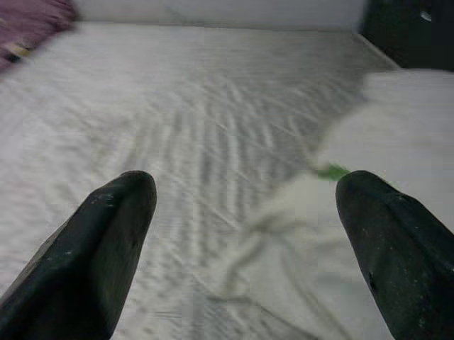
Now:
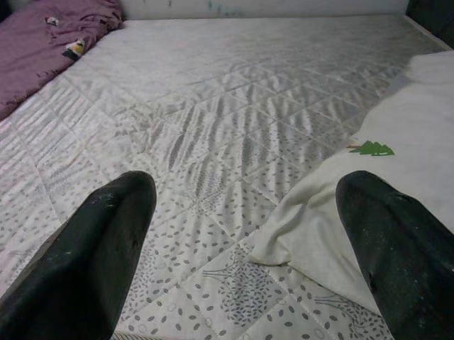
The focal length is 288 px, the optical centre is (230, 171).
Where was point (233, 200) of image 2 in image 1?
[188, 225]
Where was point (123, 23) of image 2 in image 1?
[74, 24]
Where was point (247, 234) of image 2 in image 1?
[203, 264]
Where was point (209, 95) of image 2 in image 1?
[166, 107]
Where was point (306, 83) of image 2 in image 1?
[266, 96]
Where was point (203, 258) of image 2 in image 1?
[154, 294]
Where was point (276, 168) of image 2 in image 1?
[236, 188]
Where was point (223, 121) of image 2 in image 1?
[180, 135]
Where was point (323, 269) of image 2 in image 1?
[285, 303]
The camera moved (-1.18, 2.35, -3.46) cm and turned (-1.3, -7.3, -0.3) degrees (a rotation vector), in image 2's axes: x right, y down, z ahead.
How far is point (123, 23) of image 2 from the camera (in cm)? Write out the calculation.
Same point in image 1: (74, 24)
Lens distortion: small
Corrected for the turn = (74, 24) rotated by (1.3, 7.3, 0.3) degrees = (118, 24)
Shift in x = 118 - 123 = -5 px, too small to triangulate
Estimated depth ≈ 131.2 cm
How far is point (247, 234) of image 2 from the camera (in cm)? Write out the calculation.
Same point in image 1: (203, 264)
Lens distortion: small
Corrected for the turn = (203, 264) rotated by (1.3, 7.3, 0.3) degrees = (239, 256)
Shift in y = 256 - 234 = 22 px
Pixels from centre = 256 - 171 = 85 px
Depth = (focal length × move down - pixels from centre × move ahead) / shift = (288 × 2.35 - 85 × (-3.46)) / 22 = (676.8 - (-294.1)) / 22 = 970.9 / 22 = 44.1 cm
